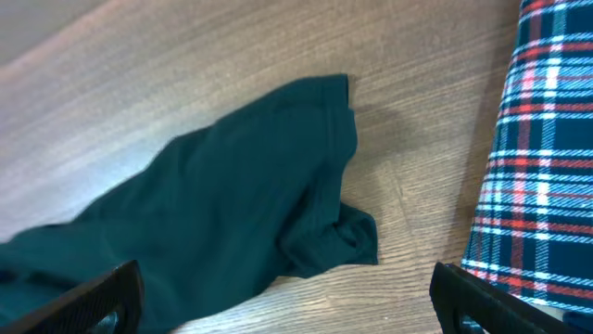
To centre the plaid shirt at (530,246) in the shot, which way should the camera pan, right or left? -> right
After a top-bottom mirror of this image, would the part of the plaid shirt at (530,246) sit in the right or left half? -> right
